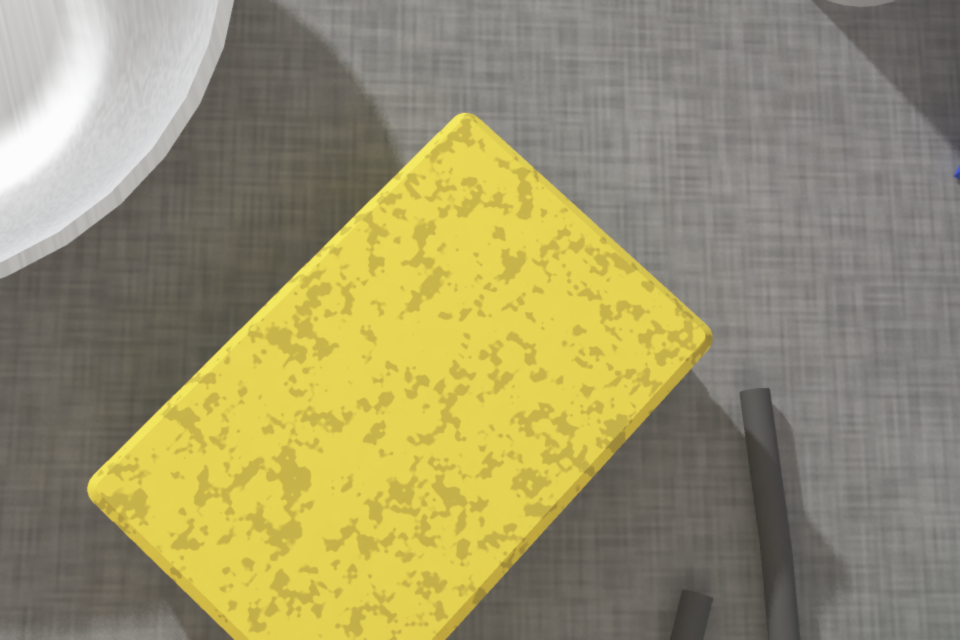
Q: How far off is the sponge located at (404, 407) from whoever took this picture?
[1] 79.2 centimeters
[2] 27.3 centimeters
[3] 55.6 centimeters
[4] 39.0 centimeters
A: [2] 27.3 centimeters
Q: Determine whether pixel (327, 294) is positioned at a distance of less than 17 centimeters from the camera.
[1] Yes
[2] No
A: [2] No
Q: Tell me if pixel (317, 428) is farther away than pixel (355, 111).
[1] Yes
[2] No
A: [2] No
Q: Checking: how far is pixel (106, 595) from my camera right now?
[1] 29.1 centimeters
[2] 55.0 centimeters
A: [1] 29.1 centimeters
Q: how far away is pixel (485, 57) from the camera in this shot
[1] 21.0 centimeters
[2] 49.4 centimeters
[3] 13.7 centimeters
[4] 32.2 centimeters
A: [4] 32.2 centimeters
